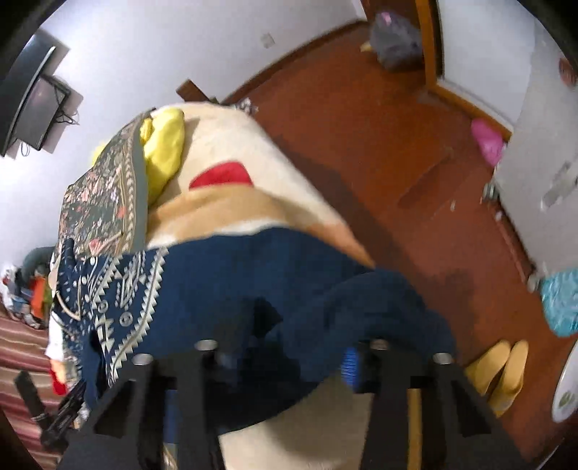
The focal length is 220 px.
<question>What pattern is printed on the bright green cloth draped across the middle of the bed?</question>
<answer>That cloth is dark navy, not bright green.</answer>
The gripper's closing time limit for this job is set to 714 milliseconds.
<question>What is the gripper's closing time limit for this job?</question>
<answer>The gripper's closing time limit is 714 milliseconds.</answer>
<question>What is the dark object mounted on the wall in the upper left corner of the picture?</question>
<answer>It appears to be a flat screen, such as a television or monitor.</answer>
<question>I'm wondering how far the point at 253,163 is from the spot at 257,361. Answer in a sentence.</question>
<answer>distance from the spot at 257,361 to the point at 253,163 is roughly 9.8 in</answer>
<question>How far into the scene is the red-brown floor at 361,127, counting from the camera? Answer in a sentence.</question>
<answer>From where the picture was taken, the red-brown floor at 361,127 is about 32.6 in away.</answer>
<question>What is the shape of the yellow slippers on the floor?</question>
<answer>They are elongated with rounded ends.</answer>
